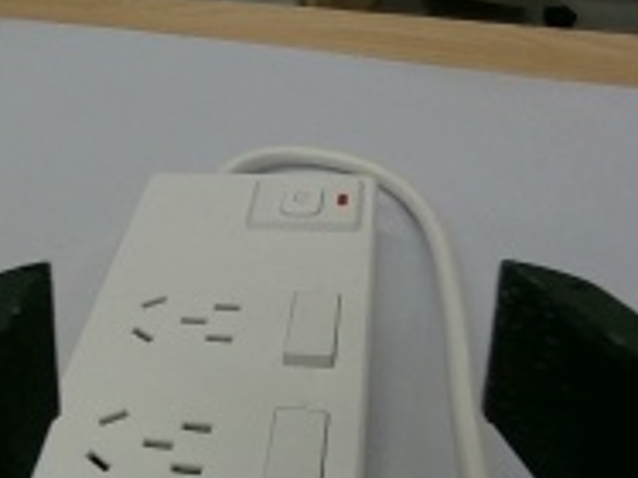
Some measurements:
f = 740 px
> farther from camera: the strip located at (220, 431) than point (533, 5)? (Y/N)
N
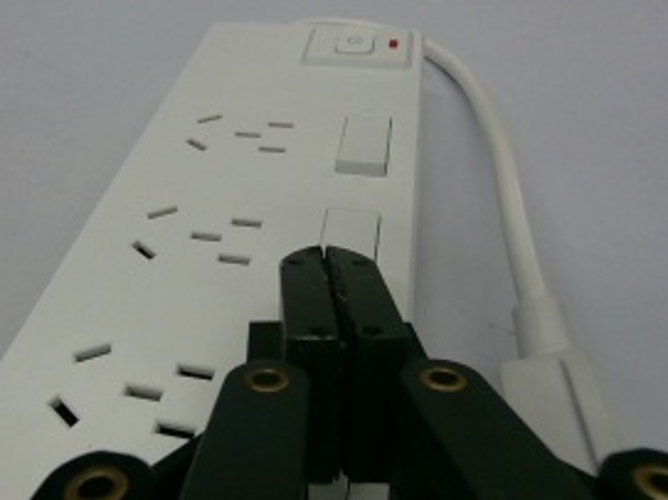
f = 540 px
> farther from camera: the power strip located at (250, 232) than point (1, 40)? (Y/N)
N
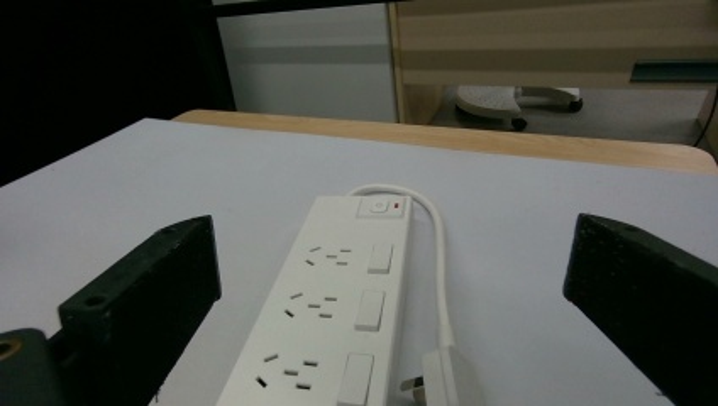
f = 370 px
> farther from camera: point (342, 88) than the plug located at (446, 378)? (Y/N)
Y
